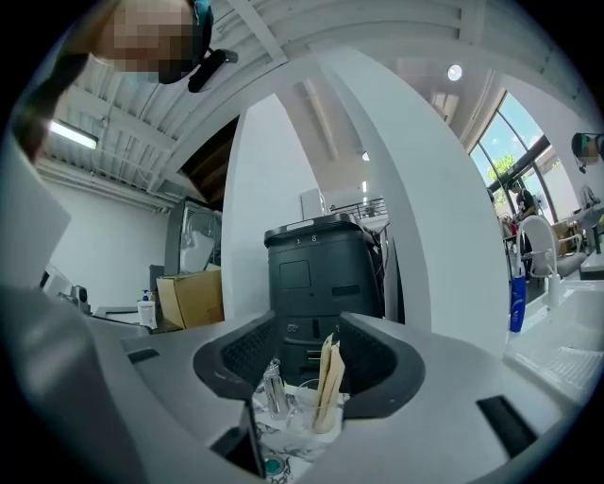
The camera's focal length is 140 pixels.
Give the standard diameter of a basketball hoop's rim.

18 inches (about 46 cm)

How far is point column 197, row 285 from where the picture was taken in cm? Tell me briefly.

Approximately 64.0 cm.

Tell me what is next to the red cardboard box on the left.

The cardboard box is brown; a white pump bottle.

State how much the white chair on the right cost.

I can't tell the chair's price from a photo.

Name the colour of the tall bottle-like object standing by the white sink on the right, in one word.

Blue

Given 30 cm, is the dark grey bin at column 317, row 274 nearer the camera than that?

no

